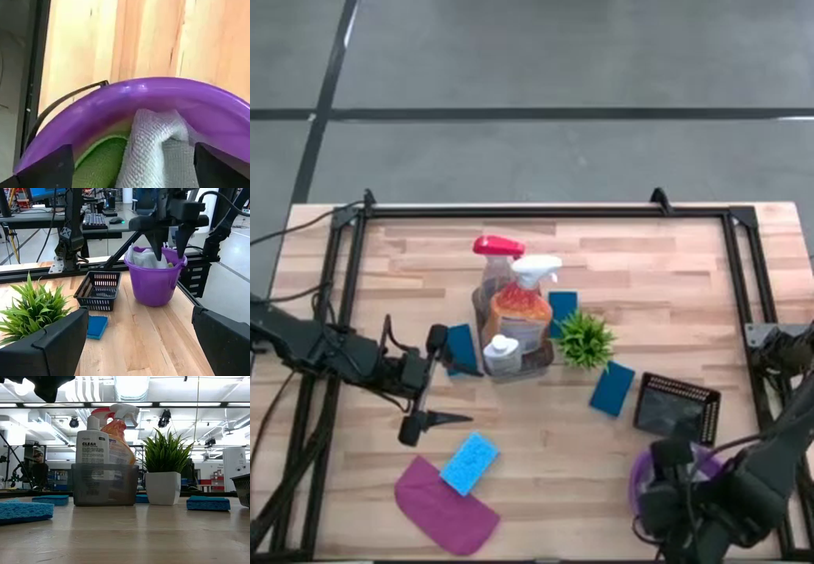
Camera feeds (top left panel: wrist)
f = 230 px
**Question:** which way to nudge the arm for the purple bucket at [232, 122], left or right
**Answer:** right

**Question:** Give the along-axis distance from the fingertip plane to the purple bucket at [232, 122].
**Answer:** 27 mm

